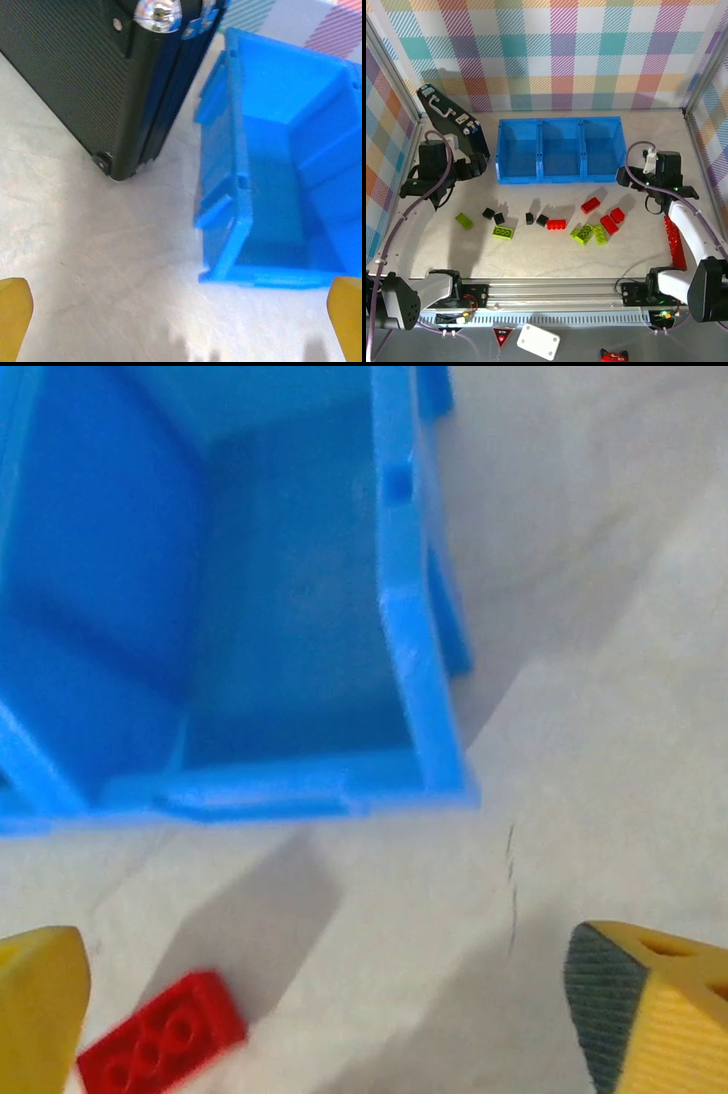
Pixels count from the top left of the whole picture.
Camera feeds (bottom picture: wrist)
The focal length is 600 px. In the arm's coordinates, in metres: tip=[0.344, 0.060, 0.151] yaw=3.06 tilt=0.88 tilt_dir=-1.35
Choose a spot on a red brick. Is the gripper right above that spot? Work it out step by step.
Red brick: at (162, 1032)
Where the gripper would land: (460, 958)
Offset right in the picture ≈ -0.114 m
Offset up in the picture ≈ -0.027 m
Picture right, in the arm's axes = (cos(yaw), sin(yaw)) = (cos(3.06), sin(3.06)) = (-0.997, 0.082)
Picture up, in the arm's axes = (-sin(yaw), cos(yaw)) = (-0.082, -0.997)
Move = offset right × picture right + offset up × picture up = -0.114 × (-0.997, 0.082) + (-0.027) × (-0.082, -0.997) = (0.116, 0.018) m
Target = tip + move = (0.344, 0.060) + (0.116, 0.018) = (0.460, 0.078) m
Length of the move = √(0.116² + 0.018²) = 0.117 m
Lined up (within 0.02 m)? 0.117 ≥ 0.02, so no
